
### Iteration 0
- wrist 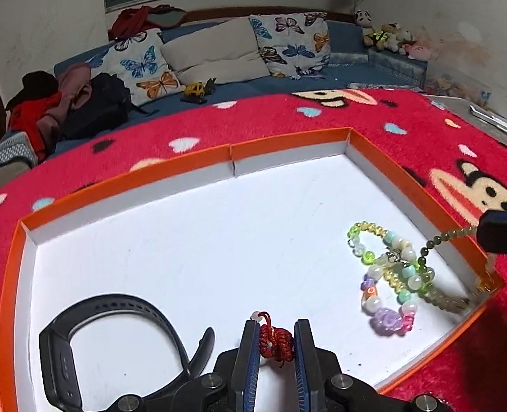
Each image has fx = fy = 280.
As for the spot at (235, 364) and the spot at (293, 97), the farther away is the spot at (293, 97).
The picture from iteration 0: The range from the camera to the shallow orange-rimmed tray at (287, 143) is 0.266 m.
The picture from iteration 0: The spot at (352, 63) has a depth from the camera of 2.279 m.

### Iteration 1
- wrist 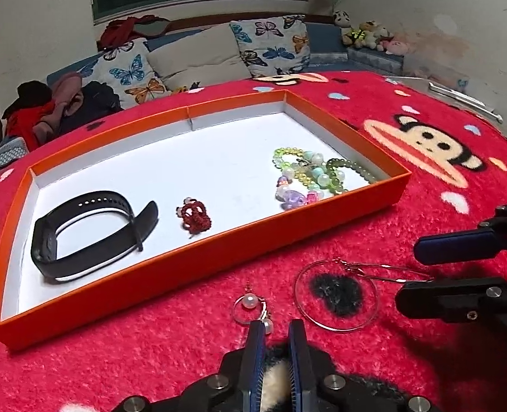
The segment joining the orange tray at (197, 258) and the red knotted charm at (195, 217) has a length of 0.046 m.

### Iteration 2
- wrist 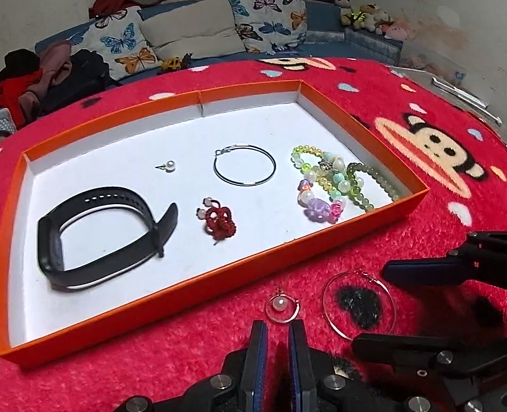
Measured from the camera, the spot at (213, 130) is 0.295 m away.
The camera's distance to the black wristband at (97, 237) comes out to 0.193 m.

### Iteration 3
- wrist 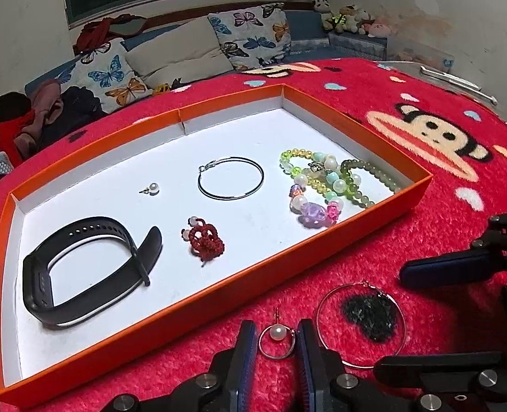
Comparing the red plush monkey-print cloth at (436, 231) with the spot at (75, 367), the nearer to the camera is the spot at (75, 367).
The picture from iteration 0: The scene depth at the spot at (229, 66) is 1.752 m.
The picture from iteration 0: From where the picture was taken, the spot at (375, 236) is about 0.207 m away.
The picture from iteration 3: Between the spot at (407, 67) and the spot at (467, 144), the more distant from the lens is the spot at (407, 67).
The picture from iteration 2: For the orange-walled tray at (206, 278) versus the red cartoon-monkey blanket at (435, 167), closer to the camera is the orange-walled tray.
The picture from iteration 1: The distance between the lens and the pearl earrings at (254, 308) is 0.156 m.
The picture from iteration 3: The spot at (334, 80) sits 0.447 m from the camera.
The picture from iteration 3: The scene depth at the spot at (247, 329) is 0.109 m.
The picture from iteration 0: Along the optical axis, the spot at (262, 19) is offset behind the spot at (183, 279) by 1.560 m.
